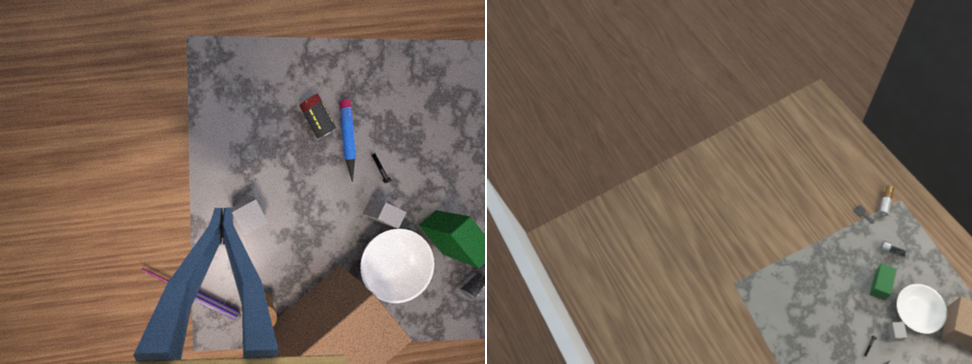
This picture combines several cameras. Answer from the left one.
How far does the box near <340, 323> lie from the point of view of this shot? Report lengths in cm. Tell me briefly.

The box near <340, 323> appears at a camera distance of 20.8 centimetres.

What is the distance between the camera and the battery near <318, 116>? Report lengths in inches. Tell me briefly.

The battery near <318, 116> appears at a camera distance of 9.5 inches.

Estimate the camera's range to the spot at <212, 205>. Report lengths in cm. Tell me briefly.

The spot at <212, 205> is at a depth of 26.5 centimetres.

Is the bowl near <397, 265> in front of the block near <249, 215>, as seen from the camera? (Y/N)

N.

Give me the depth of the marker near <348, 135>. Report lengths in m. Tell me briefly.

The estimated depth of the marker near <348, 135> from the camera is 0.255 metres.

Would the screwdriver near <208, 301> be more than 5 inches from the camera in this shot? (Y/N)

Y.

